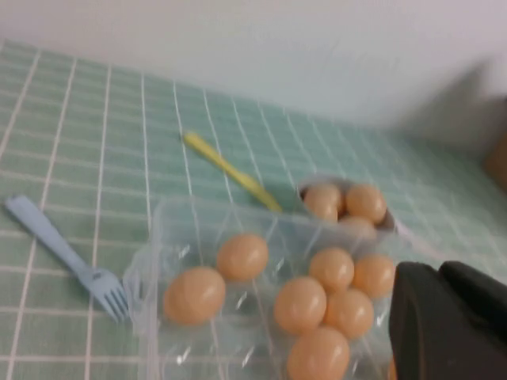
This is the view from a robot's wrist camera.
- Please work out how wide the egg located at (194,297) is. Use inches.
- 2 in
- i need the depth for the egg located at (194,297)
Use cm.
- 35 cm
